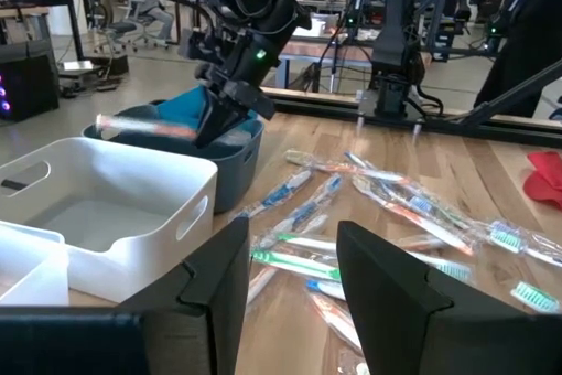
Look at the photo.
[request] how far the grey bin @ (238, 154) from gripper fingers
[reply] 11.7 inches from the fingertips.
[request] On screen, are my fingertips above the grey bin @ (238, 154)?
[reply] No.
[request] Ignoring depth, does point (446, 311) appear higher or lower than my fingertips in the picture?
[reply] In the picture, point (446, 311) appears lower than the fingertips.
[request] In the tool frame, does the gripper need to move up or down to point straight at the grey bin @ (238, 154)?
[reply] Move down.
